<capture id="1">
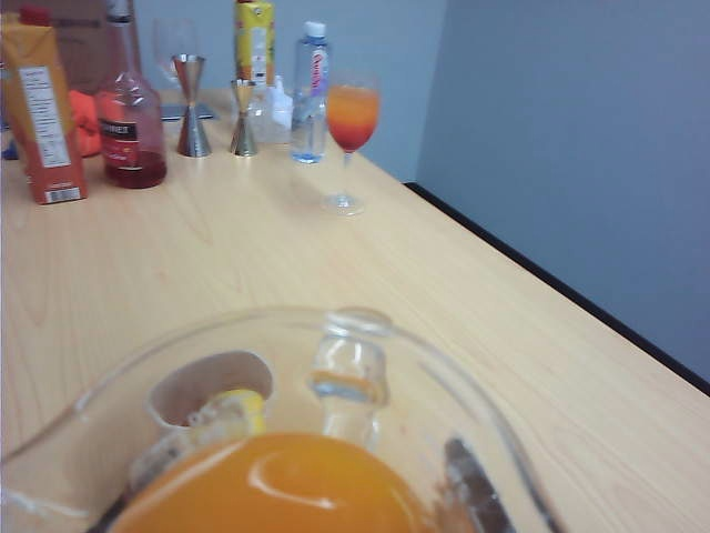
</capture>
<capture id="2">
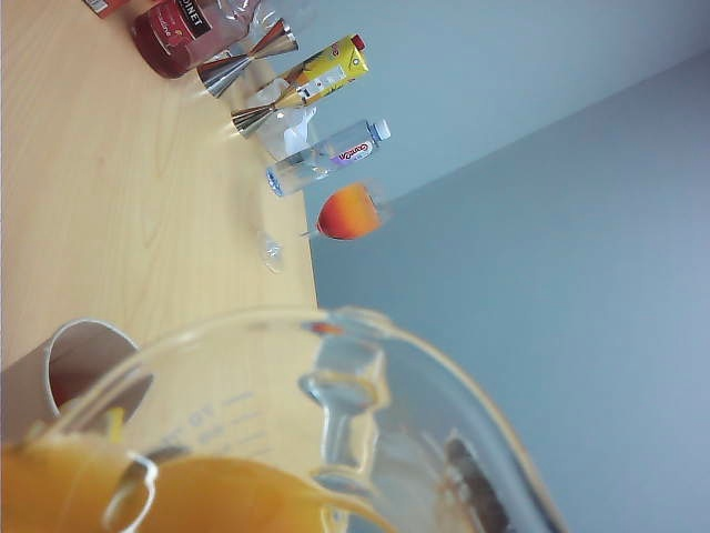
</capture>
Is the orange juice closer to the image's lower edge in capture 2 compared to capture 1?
yes
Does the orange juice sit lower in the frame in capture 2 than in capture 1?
yes
